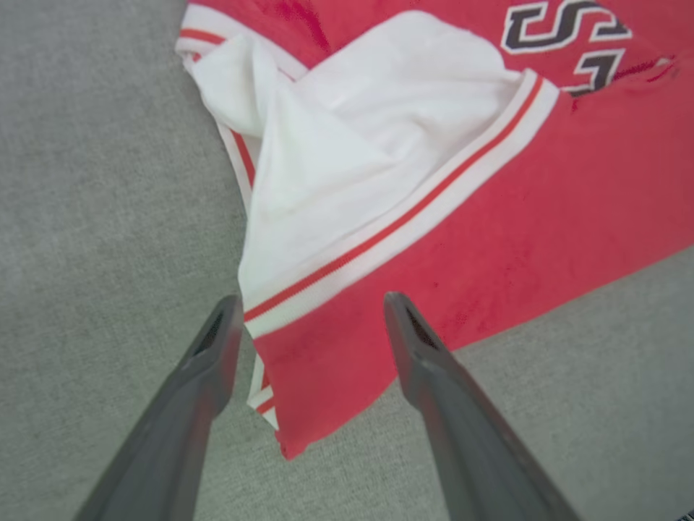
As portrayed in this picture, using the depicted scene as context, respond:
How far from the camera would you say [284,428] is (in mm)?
151

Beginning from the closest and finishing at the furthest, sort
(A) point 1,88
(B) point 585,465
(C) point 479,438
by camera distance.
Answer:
(C) point 479,438 → (A) point 1,88 → (B) point 585,465

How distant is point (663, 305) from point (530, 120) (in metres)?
0.127

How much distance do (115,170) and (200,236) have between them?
1.85 inches

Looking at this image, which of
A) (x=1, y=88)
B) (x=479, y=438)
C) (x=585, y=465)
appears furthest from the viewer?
(x=585, y=465)

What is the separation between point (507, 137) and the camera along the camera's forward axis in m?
0.165

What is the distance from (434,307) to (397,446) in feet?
0.223

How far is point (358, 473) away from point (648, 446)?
0.536 feet

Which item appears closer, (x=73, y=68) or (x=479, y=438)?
(x=479, y=438)

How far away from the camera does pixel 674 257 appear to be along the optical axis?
0.660 ft

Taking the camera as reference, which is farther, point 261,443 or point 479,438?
point 261,443

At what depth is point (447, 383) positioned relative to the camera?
0.075 m

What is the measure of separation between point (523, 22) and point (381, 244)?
14.3 cm

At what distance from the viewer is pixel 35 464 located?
5.39 inches

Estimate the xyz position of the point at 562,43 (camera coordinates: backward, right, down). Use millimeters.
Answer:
(-188, 113, -114)

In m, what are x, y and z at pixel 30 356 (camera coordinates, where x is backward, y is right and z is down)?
(-0.137, -0.135, 0.041)

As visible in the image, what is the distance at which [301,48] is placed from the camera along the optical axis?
0.158m

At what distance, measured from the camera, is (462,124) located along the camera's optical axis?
16.2 centimetres

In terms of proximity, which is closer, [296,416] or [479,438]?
[479,438]

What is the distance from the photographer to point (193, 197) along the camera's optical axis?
0.498ft

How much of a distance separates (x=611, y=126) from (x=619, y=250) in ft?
0.210

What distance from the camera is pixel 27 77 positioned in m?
0.137

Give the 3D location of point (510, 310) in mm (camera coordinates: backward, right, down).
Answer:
(-174, 76, 24)
